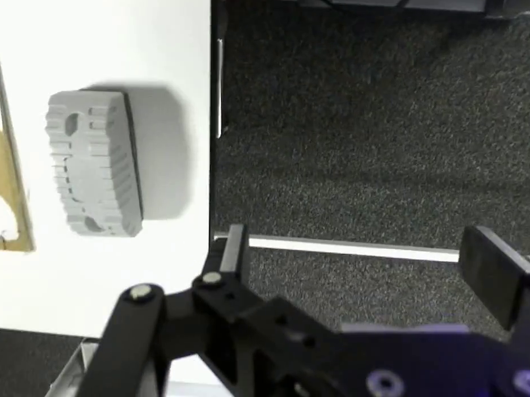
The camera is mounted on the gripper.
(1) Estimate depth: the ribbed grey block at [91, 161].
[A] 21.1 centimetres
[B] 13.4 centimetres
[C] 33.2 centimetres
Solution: C
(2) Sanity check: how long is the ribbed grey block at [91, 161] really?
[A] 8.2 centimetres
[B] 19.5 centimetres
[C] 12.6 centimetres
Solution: C
